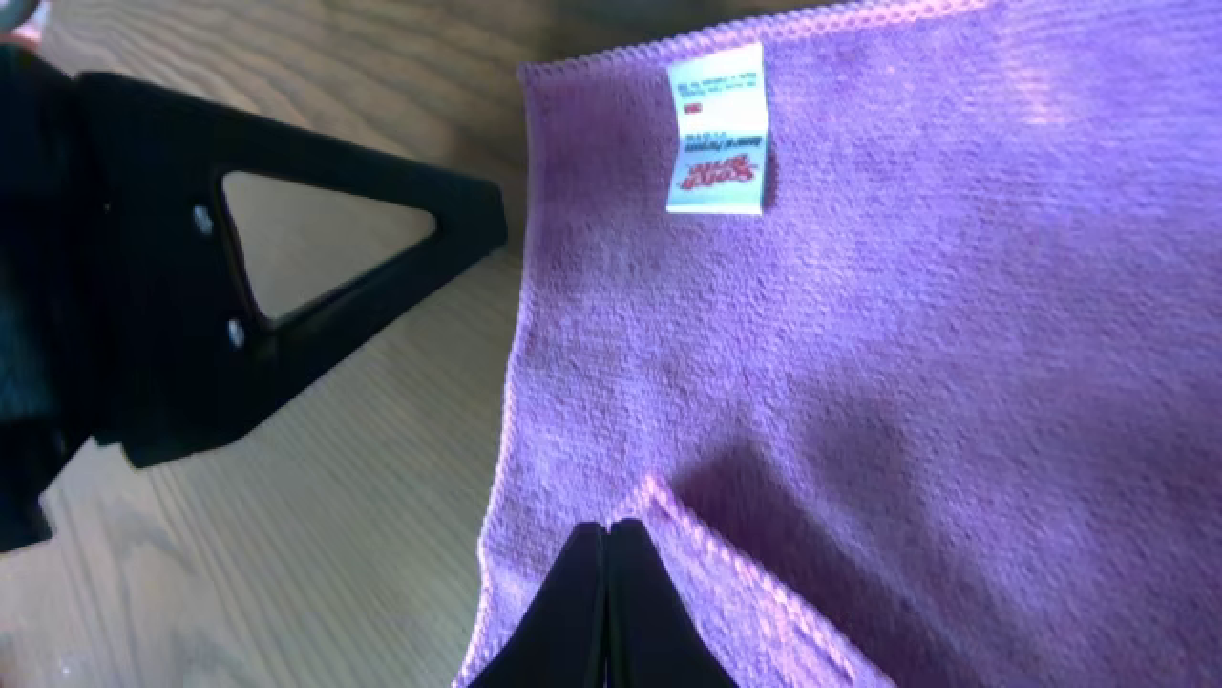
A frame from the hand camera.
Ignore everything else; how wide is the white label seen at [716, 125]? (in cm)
About 2.1 centimetres.
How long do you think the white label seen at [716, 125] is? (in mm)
About 35 millimetres.
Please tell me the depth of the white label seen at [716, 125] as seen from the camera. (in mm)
About 138 millimetres.
